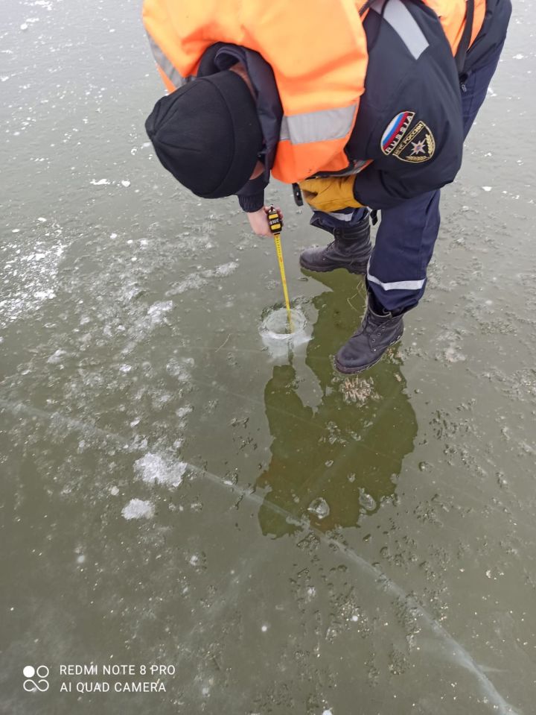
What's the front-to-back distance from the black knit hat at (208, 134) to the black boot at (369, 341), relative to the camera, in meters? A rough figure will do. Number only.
0.6
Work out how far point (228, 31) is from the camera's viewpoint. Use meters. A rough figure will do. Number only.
1.3
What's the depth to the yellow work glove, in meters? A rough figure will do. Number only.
1.8
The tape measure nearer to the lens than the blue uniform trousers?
Nope.
